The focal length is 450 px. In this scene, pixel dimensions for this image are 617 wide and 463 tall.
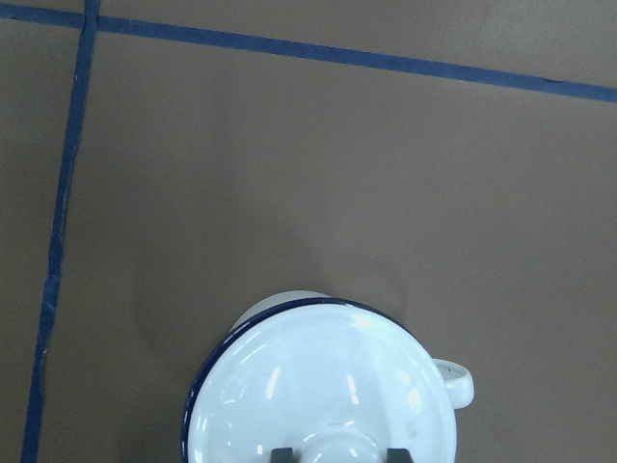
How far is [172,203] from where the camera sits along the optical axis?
11.07 inches

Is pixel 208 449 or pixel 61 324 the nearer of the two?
pixel 208 449

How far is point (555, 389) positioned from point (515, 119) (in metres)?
0.18

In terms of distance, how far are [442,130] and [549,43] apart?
9.2cm

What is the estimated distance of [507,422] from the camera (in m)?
0.29

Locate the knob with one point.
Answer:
(339,449)

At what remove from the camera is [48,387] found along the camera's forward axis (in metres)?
0.28

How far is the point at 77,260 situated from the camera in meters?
0.28

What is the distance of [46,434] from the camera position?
0.27 metres

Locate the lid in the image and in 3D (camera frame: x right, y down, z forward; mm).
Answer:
[328, 385], at (8, 61, 180)

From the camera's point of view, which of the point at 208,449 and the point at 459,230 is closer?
the point at 208,449

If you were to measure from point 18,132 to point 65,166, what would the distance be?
0.04 meters

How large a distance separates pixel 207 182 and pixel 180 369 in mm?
118

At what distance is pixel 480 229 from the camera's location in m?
0.29

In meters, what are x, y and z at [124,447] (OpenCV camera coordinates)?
(-0.114, 0.132, 0.276)

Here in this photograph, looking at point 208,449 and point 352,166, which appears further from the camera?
point 352,166

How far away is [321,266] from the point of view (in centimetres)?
28.4

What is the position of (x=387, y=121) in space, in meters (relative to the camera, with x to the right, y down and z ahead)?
(0.051, -0.072, 0.288)

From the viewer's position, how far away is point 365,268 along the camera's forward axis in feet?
0.94
